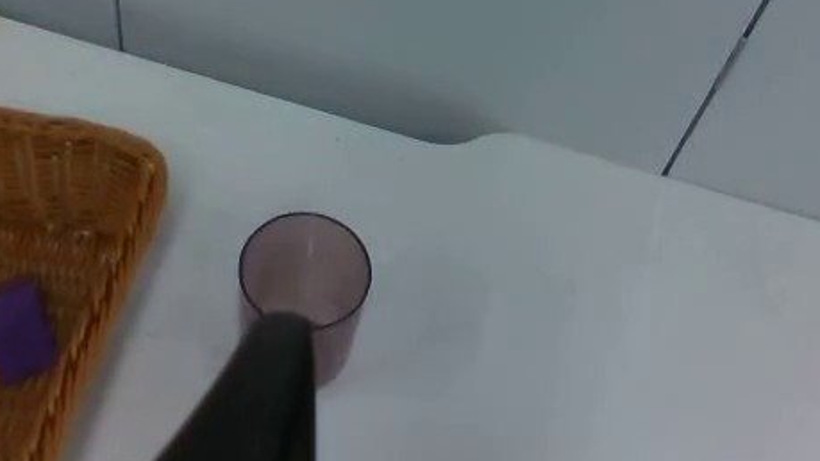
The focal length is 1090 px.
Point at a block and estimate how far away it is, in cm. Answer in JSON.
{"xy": [16, 329], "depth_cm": 59.7}
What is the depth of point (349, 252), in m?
0.588
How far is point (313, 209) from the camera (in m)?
0.711
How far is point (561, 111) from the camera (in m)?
0.743
